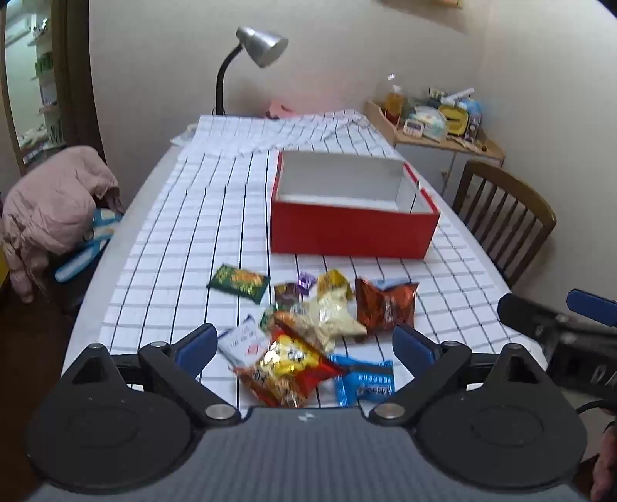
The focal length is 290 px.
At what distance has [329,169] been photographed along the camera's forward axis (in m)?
0.605

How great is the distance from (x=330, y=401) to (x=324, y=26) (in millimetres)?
1265

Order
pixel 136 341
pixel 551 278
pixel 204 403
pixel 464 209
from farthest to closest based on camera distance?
pixel 464 209 > pixel 551 278 > pixel 136 341 > pixel 204 403

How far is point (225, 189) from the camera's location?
0.651m

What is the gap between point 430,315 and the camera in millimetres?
421

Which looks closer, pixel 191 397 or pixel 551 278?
pixel 191 397

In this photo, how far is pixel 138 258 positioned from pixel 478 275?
2.122 feet

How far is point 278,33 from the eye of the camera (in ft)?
2.969

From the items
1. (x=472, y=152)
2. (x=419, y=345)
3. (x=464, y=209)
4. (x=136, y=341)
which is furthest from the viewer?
(x=464, y=209)

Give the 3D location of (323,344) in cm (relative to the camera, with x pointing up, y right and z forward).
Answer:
(-11.1, 2.2, 35.9)

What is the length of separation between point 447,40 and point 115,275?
1540 mm

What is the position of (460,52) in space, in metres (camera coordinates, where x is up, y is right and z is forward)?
(0.989, 0.746, 0.984)

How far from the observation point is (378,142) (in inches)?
37.07

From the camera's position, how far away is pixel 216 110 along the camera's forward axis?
963 mm

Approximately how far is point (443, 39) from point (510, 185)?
0.753m

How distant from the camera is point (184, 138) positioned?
35.03 inches

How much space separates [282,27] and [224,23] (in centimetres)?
23.4

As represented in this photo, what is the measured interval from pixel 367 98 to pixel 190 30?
83.2 cm

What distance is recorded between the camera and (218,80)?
2.863 feet

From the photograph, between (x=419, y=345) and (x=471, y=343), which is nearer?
(x=419, y=345)

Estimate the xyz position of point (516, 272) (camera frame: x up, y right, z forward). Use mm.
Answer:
(-61, 829, 919)

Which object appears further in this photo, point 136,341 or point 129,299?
point 129,299

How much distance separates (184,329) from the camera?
369 millimetres
